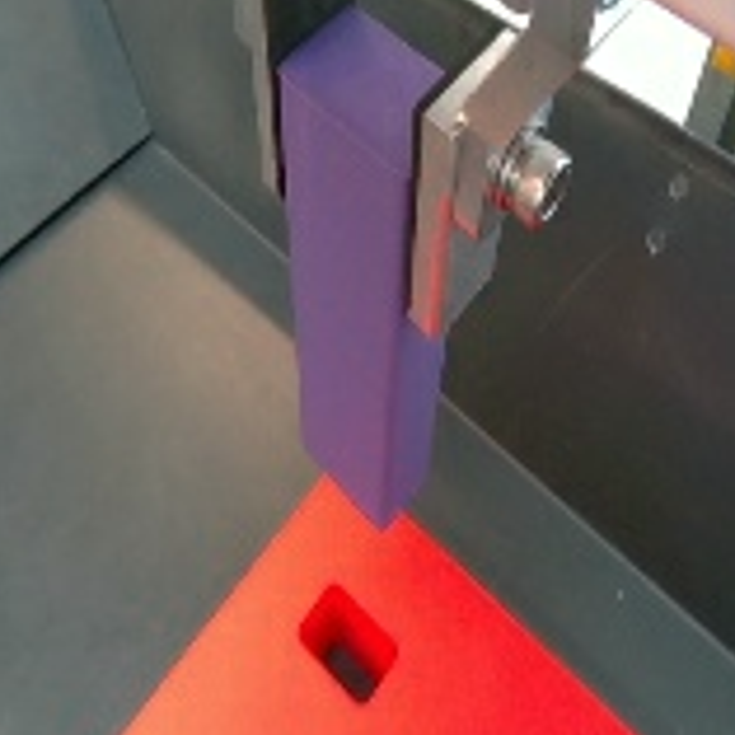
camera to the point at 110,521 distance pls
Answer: 0.364 m
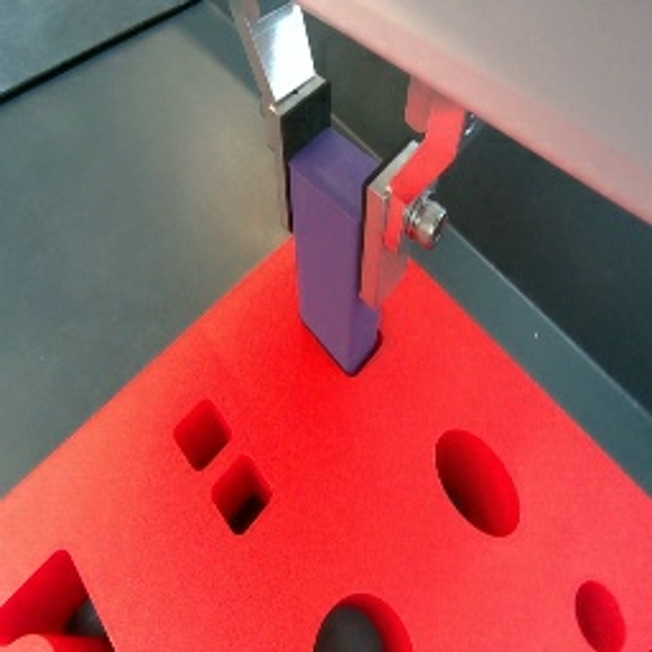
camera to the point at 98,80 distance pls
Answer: 0.317 m
